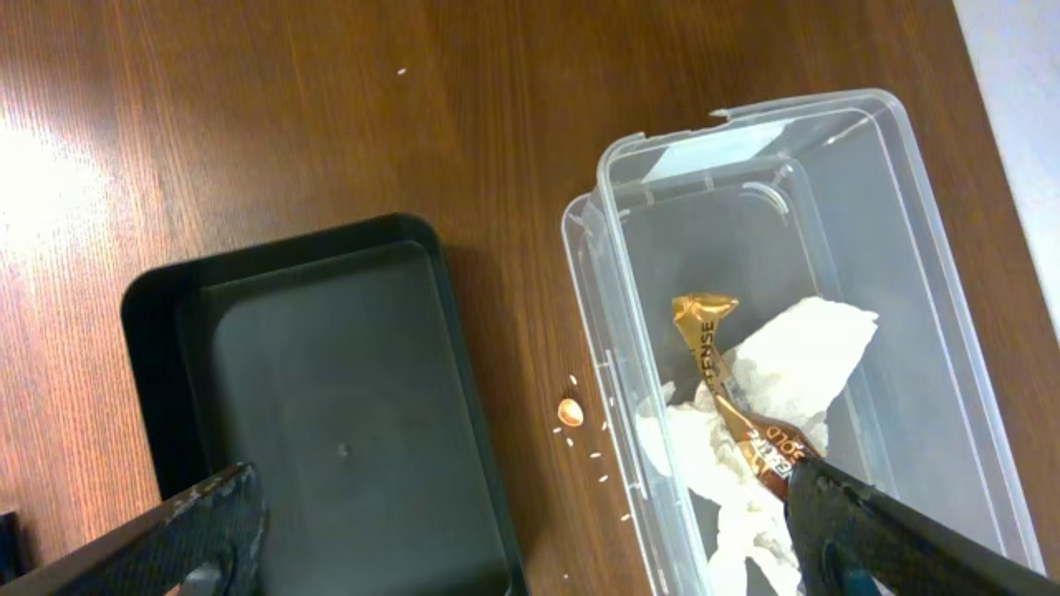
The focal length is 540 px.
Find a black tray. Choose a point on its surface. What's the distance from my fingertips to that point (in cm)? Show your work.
Where the fingertips would meet: at (526, 490), depth ≈ 9.5 cm
Black tray: at (295, 340), depth ≈ 35.2 cm
Forward = object depth - fingertip depth = 35.2 - 9.5 = 25.7 cm
Right of the fingertips ≈ -15.4 cm
Down from the fingertips ≈ -0.7 cm
Distance = sqrt(forward^2 + right^2 + down^2) = sqrt(25.7^2 + (-15.4)^2 + (-0.7)^2) = 30.0 cm
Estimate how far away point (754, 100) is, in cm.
41.5
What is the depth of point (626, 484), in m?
0.371
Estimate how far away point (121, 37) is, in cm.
36.0
